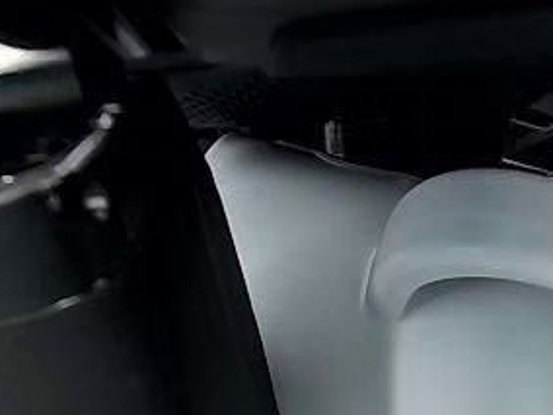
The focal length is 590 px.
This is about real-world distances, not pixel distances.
Operator: What distance separates the spot at (211,86) from the spot at (222,61)?
Robot: 1.9 centimeters
Operator: What distance separates the spot at (331,73) from the spot at (94,318)?
Robot: 3.7 centimeters
Operator: What distance separates the spot at (73,65) from the spot at (185,92)?
Robot: 3.0 centimeters
